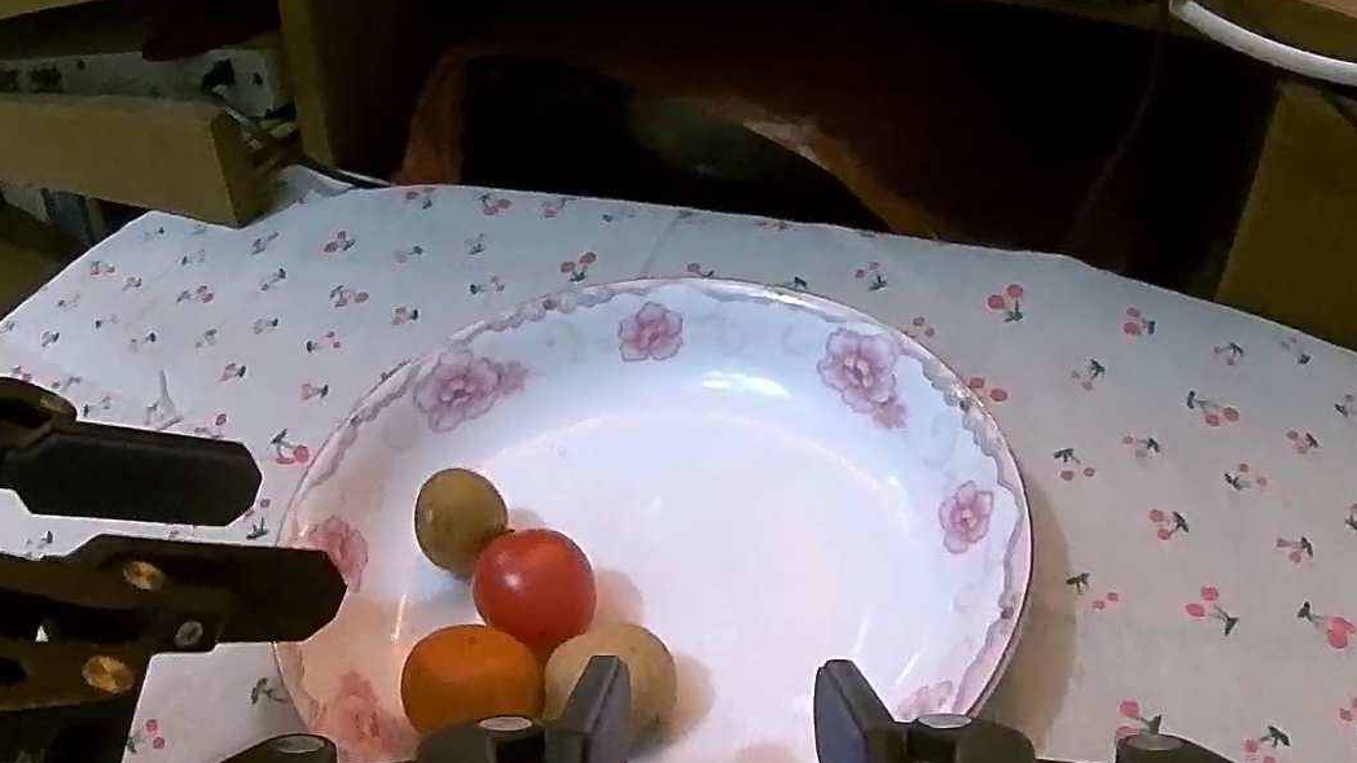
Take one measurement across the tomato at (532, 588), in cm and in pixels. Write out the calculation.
Actual size: about 2.8 cm
Opposite edges: (483, 618), (586, 557)
Size in the image = sqrt((586 - 483)^2 + (618 - 557)^2) = 120 px
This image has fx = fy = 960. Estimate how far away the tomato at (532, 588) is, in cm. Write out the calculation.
Depth = focal length * actual size / size in the image = 960 * 2.8 / 120 = 22.4 cm
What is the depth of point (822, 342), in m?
0.275
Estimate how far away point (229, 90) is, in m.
0.416
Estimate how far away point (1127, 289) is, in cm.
32.0
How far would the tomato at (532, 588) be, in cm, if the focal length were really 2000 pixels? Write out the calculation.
Depth = focal length * actual size / size in the image = 2000 * 2.8 / 120 = 46.7 cm
